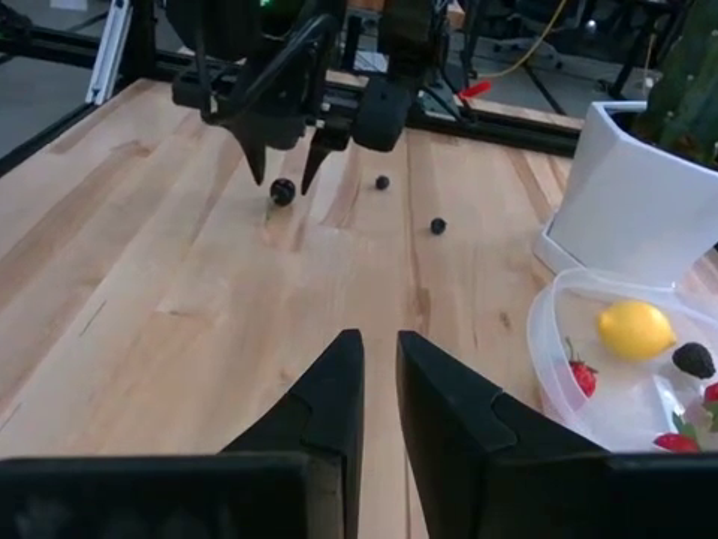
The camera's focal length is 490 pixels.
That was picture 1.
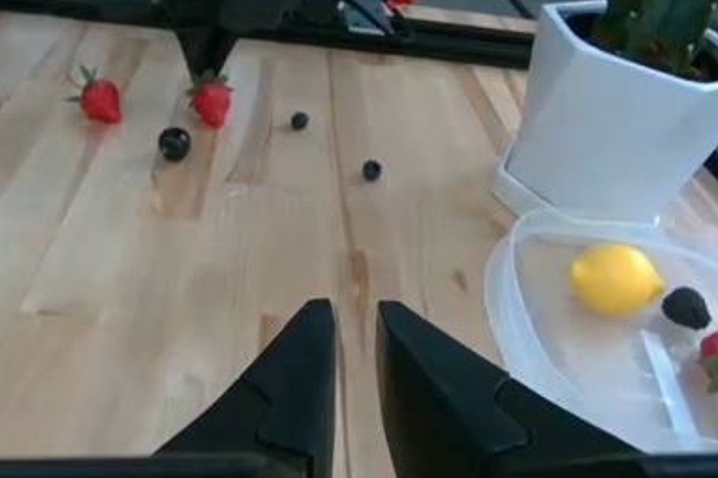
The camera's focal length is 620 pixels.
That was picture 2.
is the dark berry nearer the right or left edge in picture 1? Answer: Right
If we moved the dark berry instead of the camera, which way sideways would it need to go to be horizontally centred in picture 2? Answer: Left
